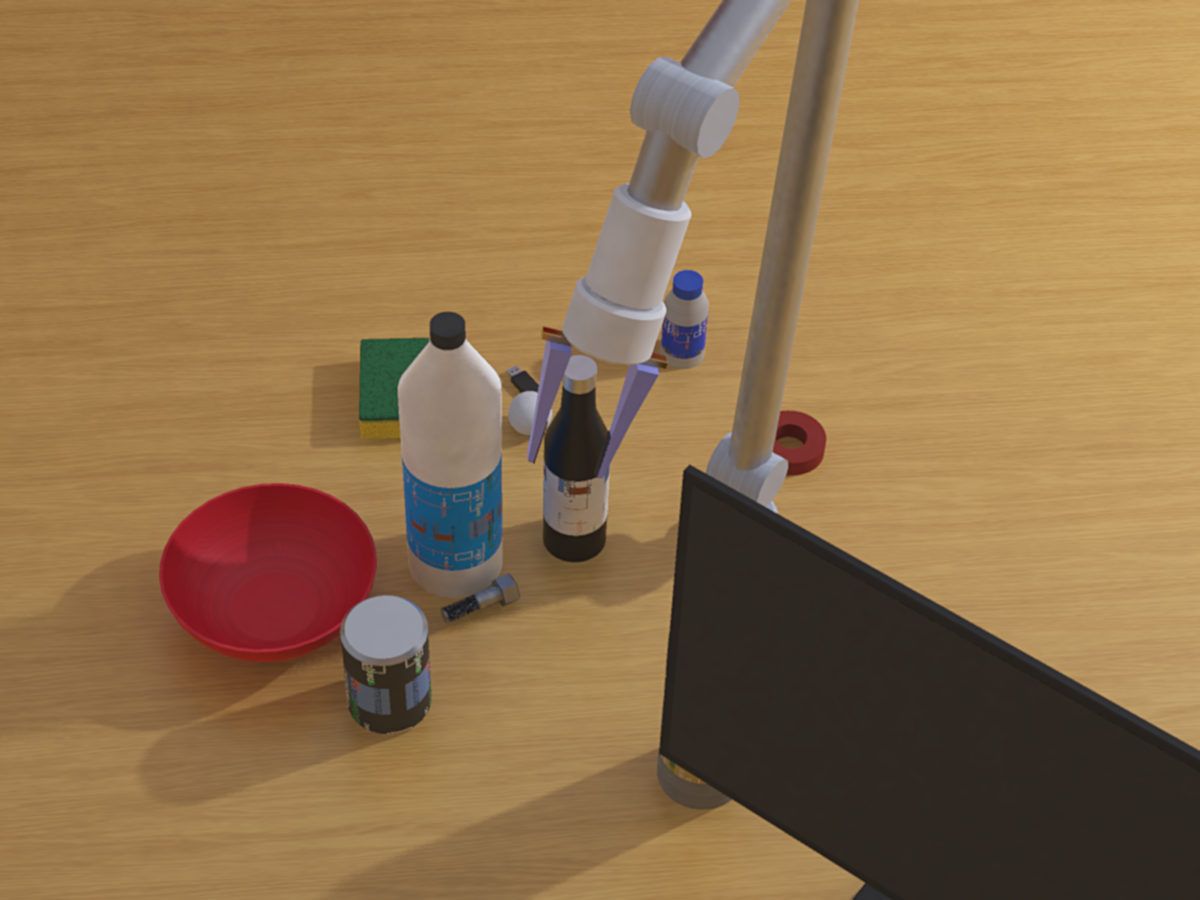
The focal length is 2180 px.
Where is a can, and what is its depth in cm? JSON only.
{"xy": [386, 664], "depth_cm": 181.9}
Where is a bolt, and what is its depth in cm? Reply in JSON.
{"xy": [483, 599], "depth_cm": 197.7}
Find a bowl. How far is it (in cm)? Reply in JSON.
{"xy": [267, 571], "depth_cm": 201.0}
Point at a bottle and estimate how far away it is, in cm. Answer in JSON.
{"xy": [685, 321], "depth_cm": 215.2}
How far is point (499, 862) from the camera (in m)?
1.818
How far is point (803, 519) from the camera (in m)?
2.076
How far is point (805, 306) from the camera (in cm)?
226.8
